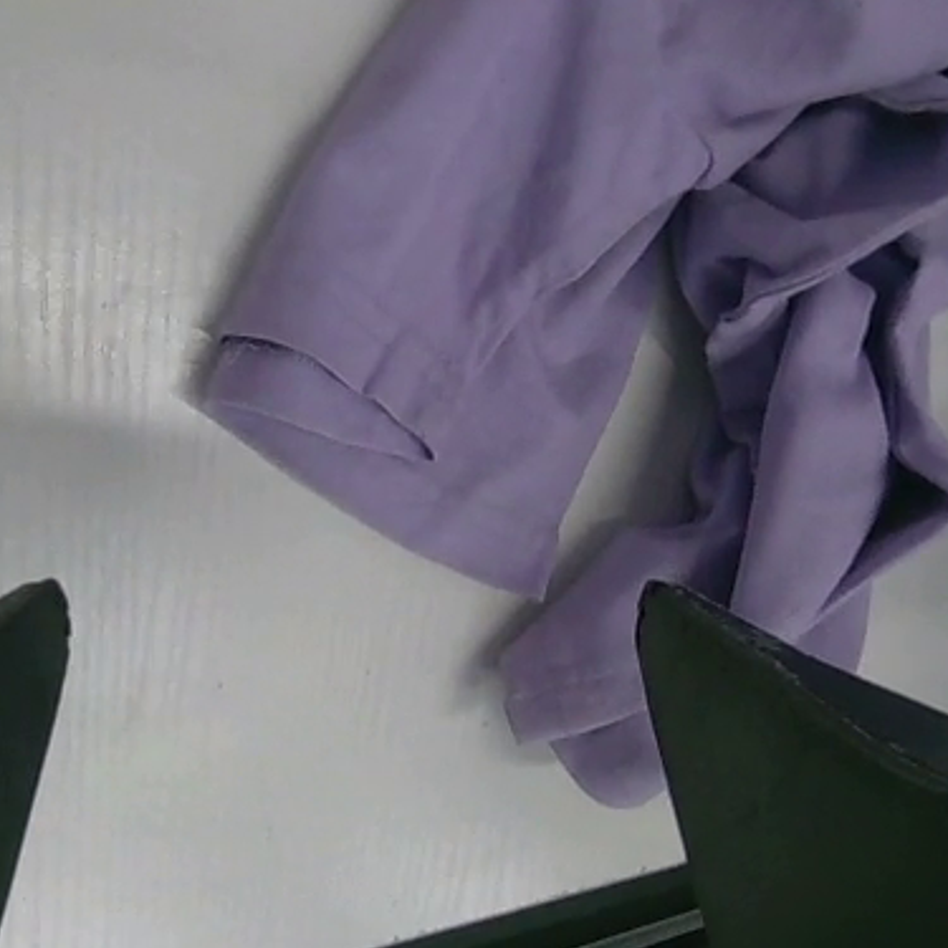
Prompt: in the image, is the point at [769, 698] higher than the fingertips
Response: no

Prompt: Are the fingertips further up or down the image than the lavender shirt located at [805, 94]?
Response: down

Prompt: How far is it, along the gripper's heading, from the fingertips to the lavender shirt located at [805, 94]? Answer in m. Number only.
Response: 0.133

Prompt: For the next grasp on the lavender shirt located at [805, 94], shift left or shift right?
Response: right

